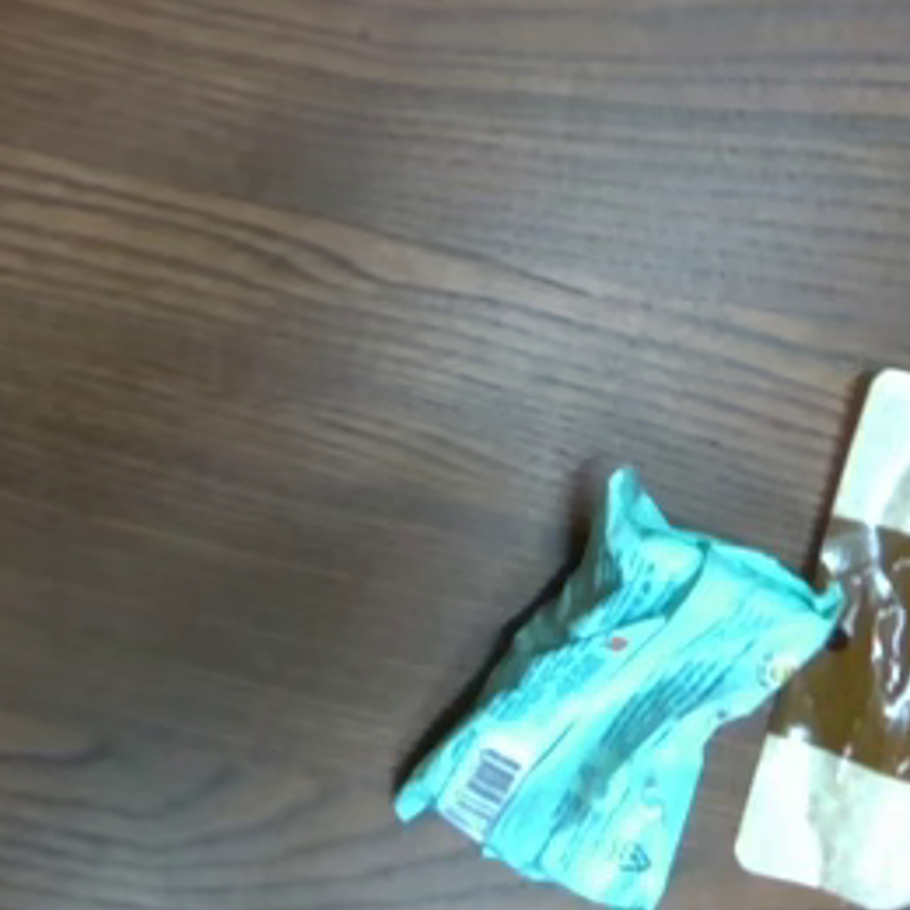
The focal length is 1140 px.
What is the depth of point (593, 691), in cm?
31.6
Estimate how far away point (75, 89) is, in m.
0.320
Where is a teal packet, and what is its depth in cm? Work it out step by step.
Pixel: (680, 628)
Edge pixels: (516, 870), (720, 544)
Apparent size = sqrt((720 - 516)**2 + (870 - 544)**2) = 385 px
Actual size ~ 11.1 cm
Depth = focal length * actual size / apparent size = 1140 * 11.1 / 385 = 32.9 cm
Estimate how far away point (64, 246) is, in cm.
32.5
